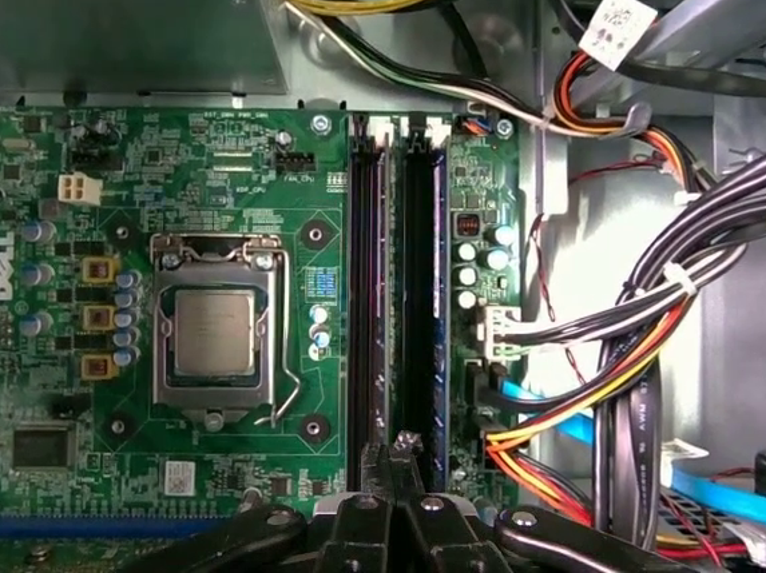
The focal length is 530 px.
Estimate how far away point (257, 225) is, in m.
0.207
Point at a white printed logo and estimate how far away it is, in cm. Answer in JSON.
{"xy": [3, 245], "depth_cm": 20.4}
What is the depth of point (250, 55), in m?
0.179
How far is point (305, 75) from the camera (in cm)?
22.0
